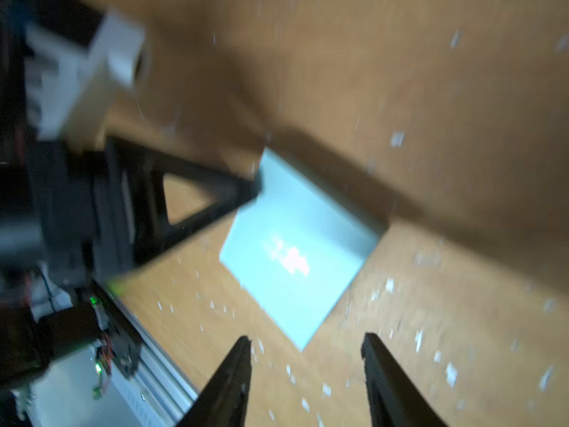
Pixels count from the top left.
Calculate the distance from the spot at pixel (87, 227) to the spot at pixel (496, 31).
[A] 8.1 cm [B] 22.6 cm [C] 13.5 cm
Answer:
B
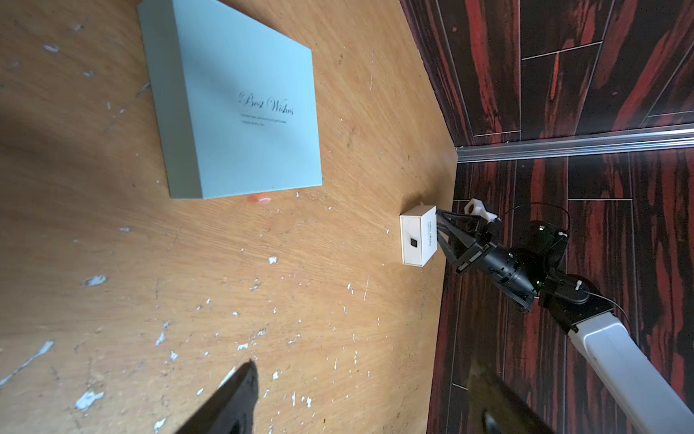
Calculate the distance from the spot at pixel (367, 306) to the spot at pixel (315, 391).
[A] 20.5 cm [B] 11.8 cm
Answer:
B
